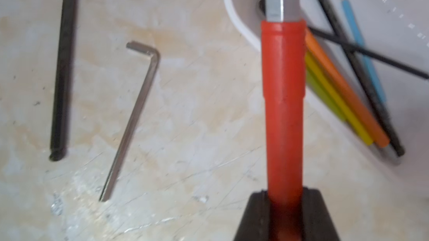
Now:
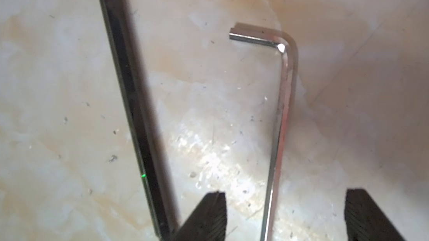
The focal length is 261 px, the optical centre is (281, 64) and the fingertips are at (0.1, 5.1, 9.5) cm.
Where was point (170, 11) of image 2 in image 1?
[98, 30]
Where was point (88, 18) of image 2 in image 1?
[50, 26]
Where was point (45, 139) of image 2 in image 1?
out of view
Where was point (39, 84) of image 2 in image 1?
[4, 55]
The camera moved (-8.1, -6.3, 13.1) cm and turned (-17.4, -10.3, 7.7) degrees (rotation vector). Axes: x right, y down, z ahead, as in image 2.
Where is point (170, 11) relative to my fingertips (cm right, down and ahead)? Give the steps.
Match in image 1: (98, 30)
Lens distortion: small
Without the rotation = (98, 30) rotated by (17.4, 10.3, -7.7) degrees = (143, -26)
Disparity in y = -26 - 11 = -37 px
Pixels from centre = -26 - 64 = -90 px
Depth = (focal length · move down - pixels from centre · move ahead) / disparity = (261 · (-6.3) - (-90) · 13.1) / (-37) = (-1644.3 - (-1179)) / (-37) = -465.3 / (-37) = 12.6 cm
Right of the camera = (x - centre x) · depth / focal length = (170 - 281) · 12.6 / 261 = -5.4 cm
Down from the camera = (y - centre y) · depth / focal length = (11 - 64) · 12.6 / 261 = -2.6 cm
From the fingertips = (right, down, depth) - fingertips = (-5.4, -2.6, 12.6) - (0.1, 5.1, 9.5) = (-5.5, -7.7, 3.1) cm
Between the fingers? no
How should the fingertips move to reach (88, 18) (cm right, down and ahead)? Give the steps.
Match in image 1: (50, 26)
Lens distortion: small
Without the rotation = (50, 26) rotated by (17.4, 10.3, -7.7) degrees = (103, -22)
Disparity in y = -22 - 18 = -40 px
Pixels from centre = -22 - 64 = -86 px
Depth = (focal length · move down - pixels from centre · move ahead) / disparity = (261 · (-6.3) - (-86) · 13.1) / (-40) = (-1644.3 - (-1126.6)) / (-40) = -517.7 / (-40) = 12.9 cm
Right of the camera ≈ -9.6 cm
Down from the camera ≈ -2.1 cm
From the fingertips = (right, down, depth) - fingertips = (-9.6, -2.1, 12.9) - (0.1, 5.1, 9.5) = (-9.7, -7.2, 3.4) cm
Between the fingers? no
